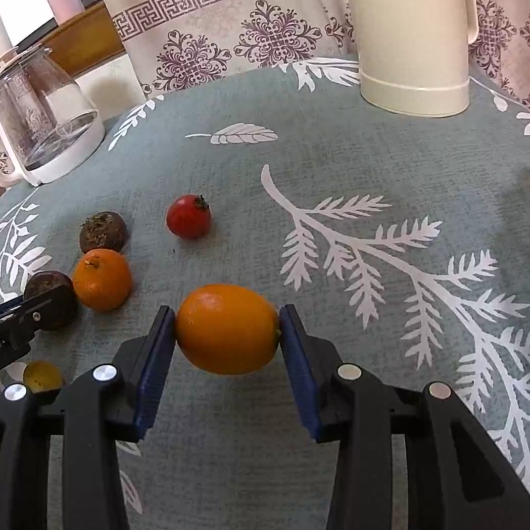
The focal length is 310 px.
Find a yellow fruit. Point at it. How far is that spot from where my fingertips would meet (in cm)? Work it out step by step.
Where the fingertips would meet: at (229, 319), depth ≈ 12.9 cm
Yellow fruit: at (225, 325), depth ≈ 10.5 cm
Ahead = object depth - fingertip depth = 10.5 - 12.9 = -2.4 cm
Right of the fingertips ≈ -0.2 cm
Down from the fingertips ≈ -0.5 cm
Distance = √(ahead² + right² + down²) = √((-2.4)² + (-0.2)² + (-0.5)²) = 2.5 cm
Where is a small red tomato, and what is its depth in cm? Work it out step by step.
Pixel: (189, 213)
Opposite edges: (166, 216), (210, 216)
Apparent size = 210 - 166 = 44 px
Actual size ≈ 3.0 cm
Depth = focal length × actual size / apparent size = 310 × 3.0 / 44 = 21.1 cm
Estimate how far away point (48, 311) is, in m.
0.164
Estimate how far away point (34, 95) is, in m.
0.345
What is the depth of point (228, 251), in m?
0.191
